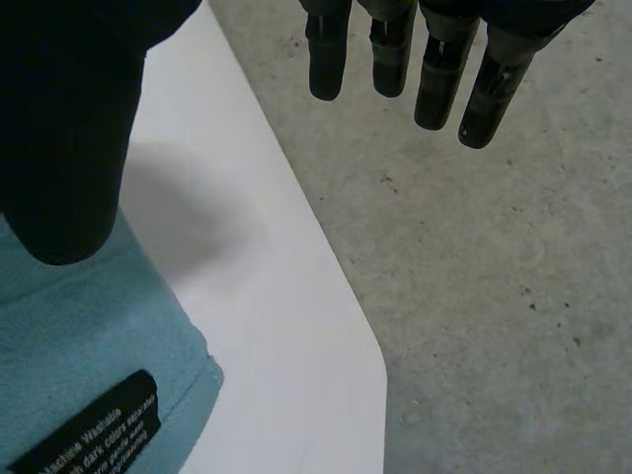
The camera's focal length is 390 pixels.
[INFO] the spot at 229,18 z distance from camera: 486 mm
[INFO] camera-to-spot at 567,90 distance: 433 mm
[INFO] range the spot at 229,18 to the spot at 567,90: 410 mm
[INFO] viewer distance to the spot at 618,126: 432 mm
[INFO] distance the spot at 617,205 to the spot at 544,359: 218 mm
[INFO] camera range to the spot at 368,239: 525 mm
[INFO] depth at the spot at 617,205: 453 mm
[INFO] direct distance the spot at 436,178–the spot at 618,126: 202 mm
